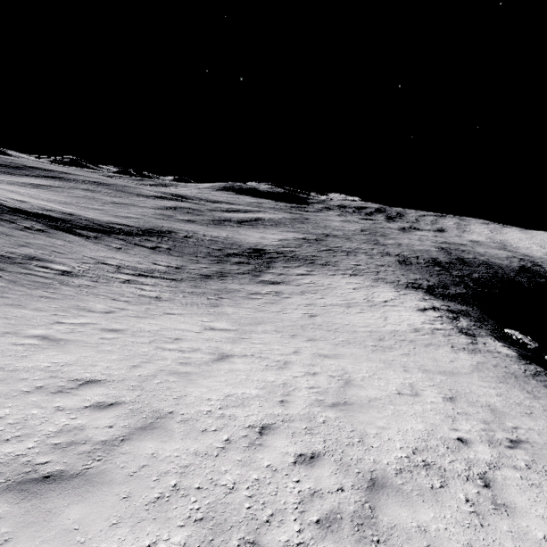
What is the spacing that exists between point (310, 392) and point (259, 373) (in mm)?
1685

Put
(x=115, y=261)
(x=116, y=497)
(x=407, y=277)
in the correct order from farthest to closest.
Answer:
(x=407, y=277) → (x=115, y=261) → (x=116, y=497)

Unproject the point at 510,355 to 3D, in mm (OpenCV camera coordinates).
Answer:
(12459, 4324, 15029)

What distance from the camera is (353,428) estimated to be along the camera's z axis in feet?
20.8

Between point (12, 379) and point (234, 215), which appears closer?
point (12, 379)

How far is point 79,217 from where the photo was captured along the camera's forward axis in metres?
34.1

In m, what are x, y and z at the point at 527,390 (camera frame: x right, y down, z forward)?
(9.14, 4.21, 10.28)

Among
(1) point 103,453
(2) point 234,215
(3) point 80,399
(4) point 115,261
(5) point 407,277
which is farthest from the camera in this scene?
(2) point 234,215

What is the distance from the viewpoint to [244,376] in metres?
8.40

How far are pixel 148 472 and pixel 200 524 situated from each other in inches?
47.2

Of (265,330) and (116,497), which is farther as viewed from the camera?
(265,330)

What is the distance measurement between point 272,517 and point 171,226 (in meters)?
44.9

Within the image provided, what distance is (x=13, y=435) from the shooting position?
14.6ft

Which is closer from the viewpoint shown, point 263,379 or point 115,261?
point 263,379

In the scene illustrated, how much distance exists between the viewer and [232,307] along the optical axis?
58.8ft

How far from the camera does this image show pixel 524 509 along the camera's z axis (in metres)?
4.61

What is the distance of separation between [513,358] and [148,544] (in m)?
17.9

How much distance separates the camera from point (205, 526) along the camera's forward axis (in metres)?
3.51

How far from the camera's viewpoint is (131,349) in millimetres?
8892

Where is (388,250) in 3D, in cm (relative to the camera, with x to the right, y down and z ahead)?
(2206, -438, 5491)

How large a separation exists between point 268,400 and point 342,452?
2234mm

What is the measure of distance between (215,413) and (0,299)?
10.6 meters

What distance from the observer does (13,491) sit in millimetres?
3534
